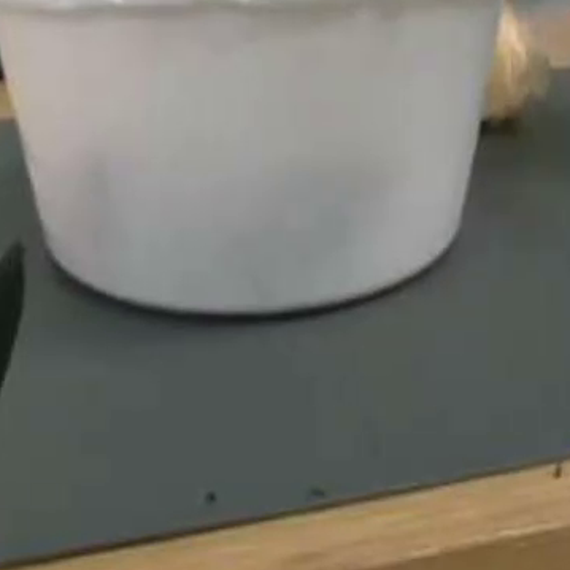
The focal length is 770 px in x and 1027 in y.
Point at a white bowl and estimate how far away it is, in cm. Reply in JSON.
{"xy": [251, 103], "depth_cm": 24.3}
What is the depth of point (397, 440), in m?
0.22
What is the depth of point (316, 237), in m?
0.27
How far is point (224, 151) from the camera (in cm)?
25.0
